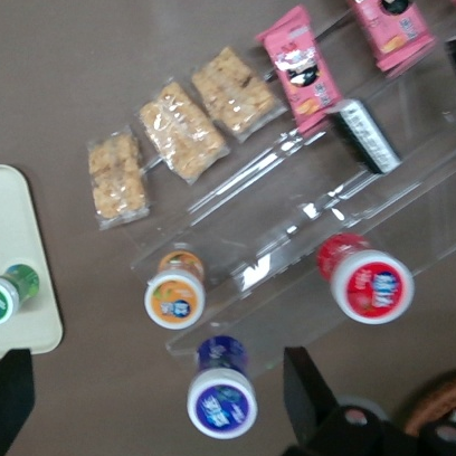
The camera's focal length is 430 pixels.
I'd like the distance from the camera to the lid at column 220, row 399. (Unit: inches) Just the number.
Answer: 14
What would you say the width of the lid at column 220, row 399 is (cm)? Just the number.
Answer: 5
